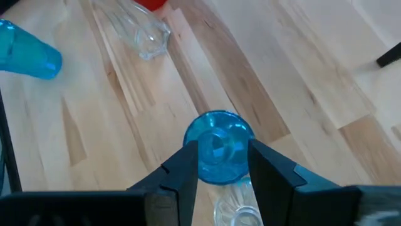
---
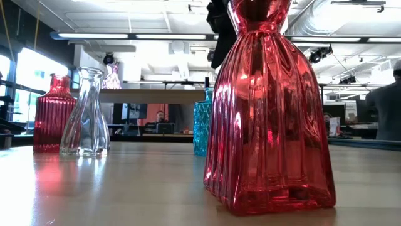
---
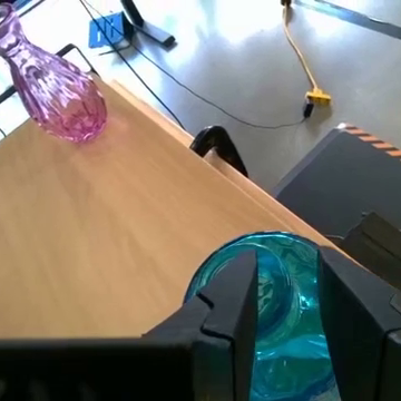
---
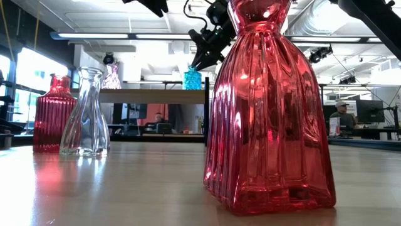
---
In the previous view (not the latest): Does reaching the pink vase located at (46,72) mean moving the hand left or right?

Left

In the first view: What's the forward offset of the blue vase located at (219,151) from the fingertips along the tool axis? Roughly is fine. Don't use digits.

Forty-three millimetres

